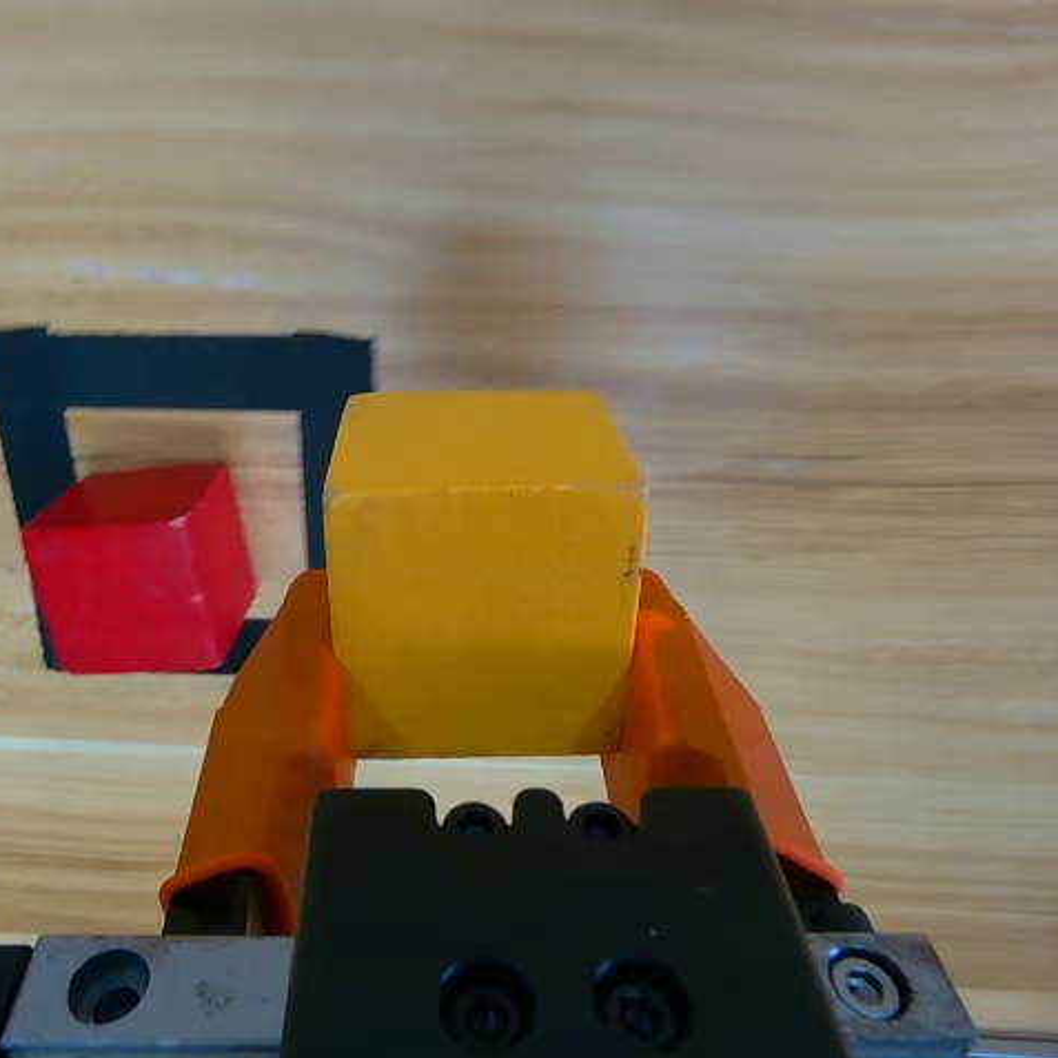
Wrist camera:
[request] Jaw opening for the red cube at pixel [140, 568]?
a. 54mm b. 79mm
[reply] a
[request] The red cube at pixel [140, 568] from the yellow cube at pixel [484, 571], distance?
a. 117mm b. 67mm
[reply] a
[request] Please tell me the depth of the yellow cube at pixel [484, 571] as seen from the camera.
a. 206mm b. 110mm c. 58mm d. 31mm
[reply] b
